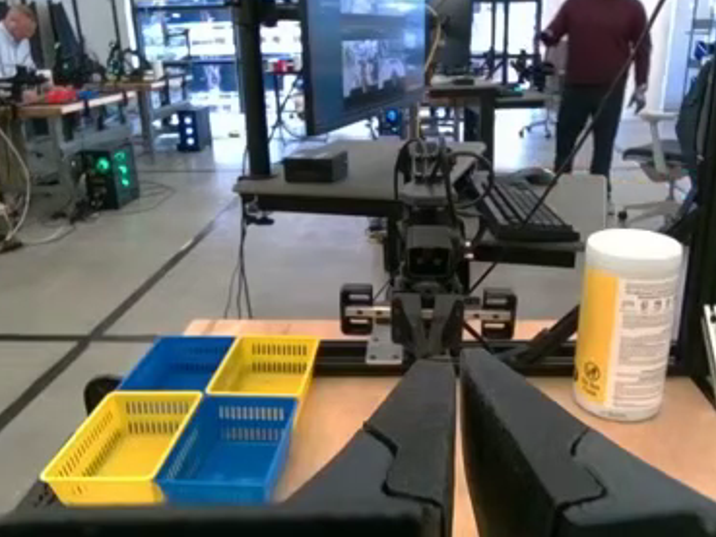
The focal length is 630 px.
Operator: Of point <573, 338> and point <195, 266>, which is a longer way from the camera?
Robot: point <195, 266>
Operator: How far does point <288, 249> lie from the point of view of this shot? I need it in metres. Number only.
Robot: 3.84
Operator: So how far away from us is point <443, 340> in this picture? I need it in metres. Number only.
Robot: 0.62
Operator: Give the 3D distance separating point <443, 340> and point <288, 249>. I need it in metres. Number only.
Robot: 3.26
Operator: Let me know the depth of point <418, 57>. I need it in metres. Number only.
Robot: 1.62
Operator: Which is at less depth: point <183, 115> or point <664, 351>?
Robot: point <664, 351>
